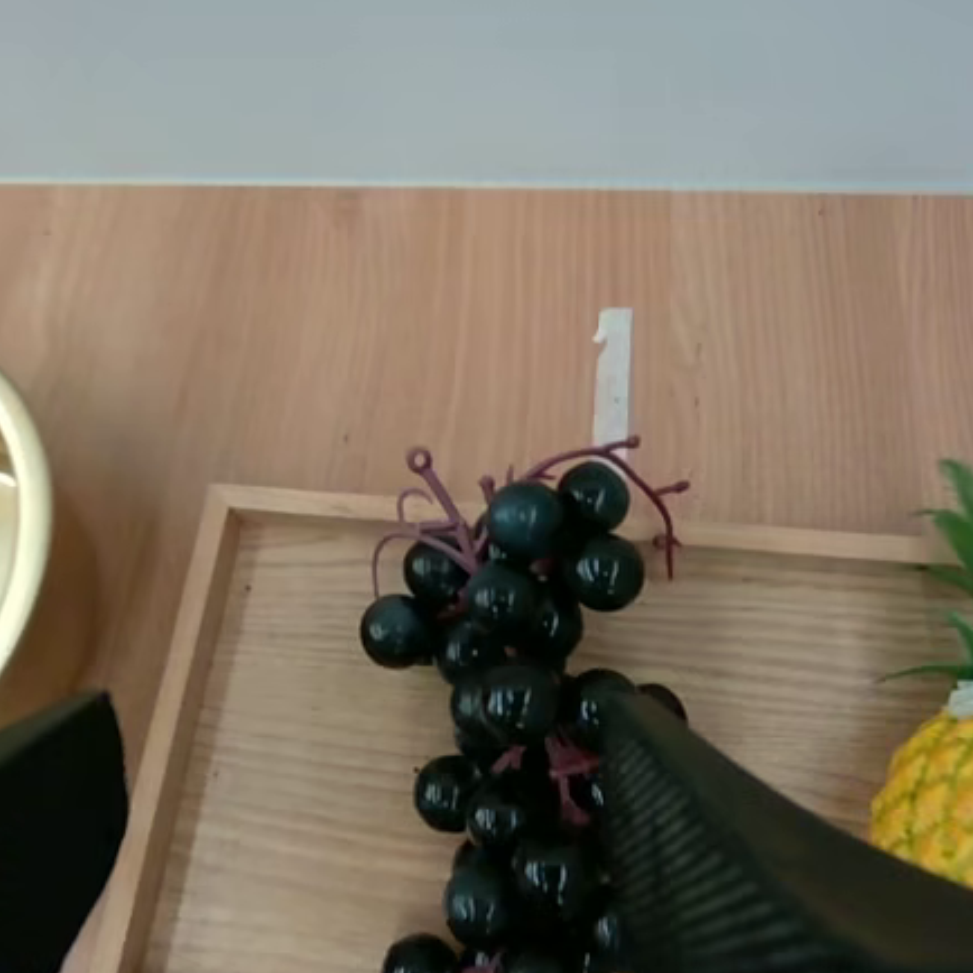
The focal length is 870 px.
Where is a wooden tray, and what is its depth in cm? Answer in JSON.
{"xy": [279, 857], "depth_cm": 25.2}
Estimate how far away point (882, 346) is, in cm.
30.5
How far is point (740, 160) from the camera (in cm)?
32.5
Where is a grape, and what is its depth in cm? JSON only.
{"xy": [397, 637], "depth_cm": 23.7}
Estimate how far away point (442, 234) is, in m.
0.345
